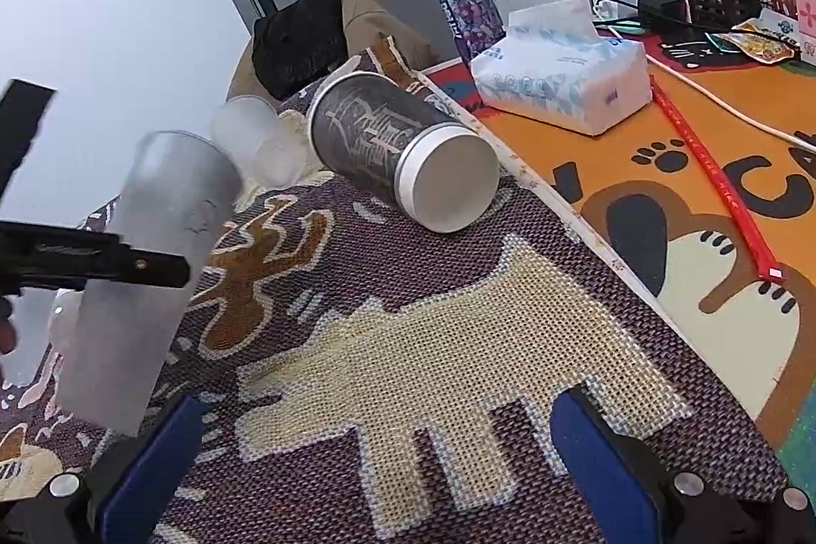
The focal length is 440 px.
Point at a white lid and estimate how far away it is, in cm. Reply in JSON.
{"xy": [447, 174], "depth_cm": 23.6}
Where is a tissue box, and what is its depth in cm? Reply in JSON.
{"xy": [552, 70], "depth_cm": 28.8}
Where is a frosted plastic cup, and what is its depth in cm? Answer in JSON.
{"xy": [180, 190], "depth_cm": 25.4}
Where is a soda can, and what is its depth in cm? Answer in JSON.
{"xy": [467, 2], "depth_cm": 43.2}
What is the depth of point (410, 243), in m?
0.27
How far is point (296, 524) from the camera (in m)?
0.16
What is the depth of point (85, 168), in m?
1.68
